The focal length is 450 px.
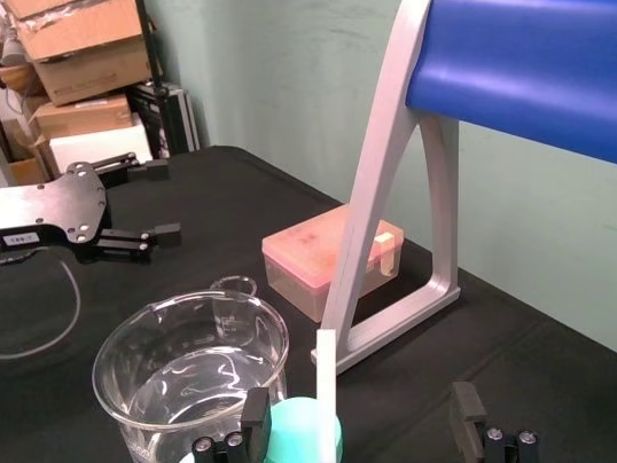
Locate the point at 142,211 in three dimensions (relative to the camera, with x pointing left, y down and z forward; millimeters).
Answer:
(220, -26, 614)

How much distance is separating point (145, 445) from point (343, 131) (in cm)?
88.1

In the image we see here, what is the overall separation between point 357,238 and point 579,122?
0.152m

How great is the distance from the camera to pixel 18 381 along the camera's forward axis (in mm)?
369

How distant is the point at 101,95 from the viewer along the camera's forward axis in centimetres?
167.9

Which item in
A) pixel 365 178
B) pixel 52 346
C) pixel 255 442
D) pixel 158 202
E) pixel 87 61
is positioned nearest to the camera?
pixel 255 442

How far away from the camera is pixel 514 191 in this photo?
0.686 metres

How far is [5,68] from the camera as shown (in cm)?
180.9

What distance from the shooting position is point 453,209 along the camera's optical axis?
363mm

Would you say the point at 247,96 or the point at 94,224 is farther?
the point at 247,96

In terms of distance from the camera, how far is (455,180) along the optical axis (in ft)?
1.142

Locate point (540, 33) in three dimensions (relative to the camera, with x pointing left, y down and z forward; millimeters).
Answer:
(-112, -96, 213)

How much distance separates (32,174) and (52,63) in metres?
0.682

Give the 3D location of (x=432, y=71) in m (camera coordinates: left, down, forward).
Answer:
(-0.073, -0.094, 0.262)

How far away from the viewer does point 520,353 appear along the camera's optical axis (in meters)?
0.364

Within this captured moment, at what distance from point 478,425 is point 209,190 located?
1.843ft

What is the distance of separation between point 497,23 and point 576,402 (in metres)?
0.271

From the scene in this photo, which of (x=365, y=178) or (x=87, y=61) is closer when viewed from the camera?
(x=365, y=178)

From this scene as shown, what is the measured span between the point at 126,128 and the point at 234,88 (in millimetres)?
475

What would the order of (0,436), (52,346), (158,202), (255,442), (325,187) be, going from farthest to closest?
(325,187) > (158,202) > (52,346) > (0,436) > (255,442)

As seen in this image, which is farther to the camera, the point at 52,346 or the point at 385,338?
the point at 52,346

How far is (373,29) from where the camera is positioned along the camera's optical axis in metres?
0.829

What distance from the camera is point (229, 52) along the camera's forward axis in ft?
4.309
